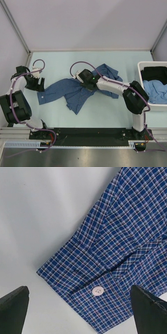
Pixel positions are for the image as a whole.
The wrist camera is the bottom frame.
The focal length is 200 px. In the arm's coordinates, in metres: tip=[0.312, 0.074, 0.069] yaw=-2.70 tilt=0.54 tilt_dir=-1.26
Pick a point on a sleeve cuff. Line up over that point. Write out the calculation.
Sleeve cuff: at (79, 271)
Where the gripper would land: (76, 264)
Offset right in the image ≈ 0.003 m
Offset up in the image ≈ -0.008 m
Image right, in the arm's axes = (cos(yaw), sin(yaw)) = (cos(-2.70), sin(-2.70)) = (-0.904, -0.427)
Image up, in the arm's axes = (-sin(yaw), cos(yaw)) = (0.427, -0.904)
Move = offset right × image right + offset up × image up = 0.003 × (-0.904, -0.427) + (-0.008) × (0.427, -0.904) = (-0.006, 0.006) m
New position = tip + move = (0.312, 0.074) + (-0.006, 0.006) = (0.306, 0.080) m
Distance to move = √((-0.006)² + 0.006²) = 0.008 m
Lined up to begin with (within 0.02 m)? 0.008 < 0.02, so yes
